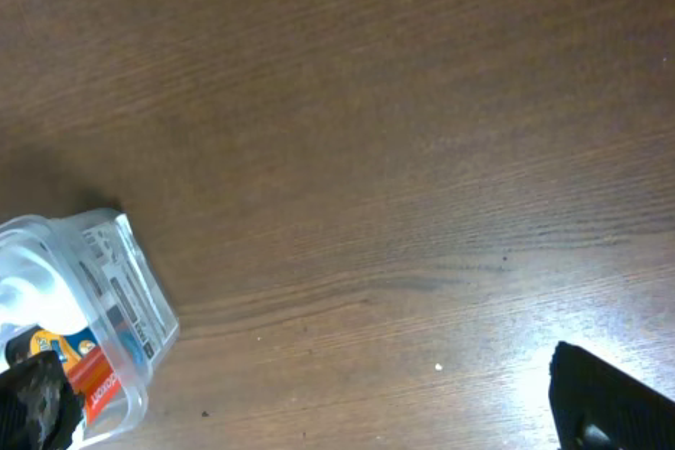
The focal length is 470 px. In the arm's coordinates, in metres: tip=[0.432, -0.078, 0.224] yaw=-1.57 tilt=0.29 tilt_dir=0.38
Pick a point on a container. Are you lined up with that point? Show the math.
Container: pixel (49, 273)
Going straight down, the gripper lands at: (328, 202)
Gap right in the image ≈ -0.143 m
Gap up in the image ≈ -0.025 m
Image right, in the arm's axes = (cos(yaw), sin(yaw)) = (cos(-1.57), sin(-1.57)) = (0.001, -1.000)
Image up, in the arm's axes = (-sin(yaw), cos(yaw)) = (1.000, 0.001)
Move = gap right * image right + gap up * image up = -0.143 * (0.001, -1.000) + (-0.025) * (1.000, 0.001) = (-0.025, 0.143) m
Target = tip + move = (0.432, -0.078) + (-0.025, 0.143) = (0.407, 0.065) m
Length of the move = sqrt((-0.025)^2 + 0.143^2) = 0.145 m
Lined up (within 0.02 m)? 0.145 >= 0.02, so no
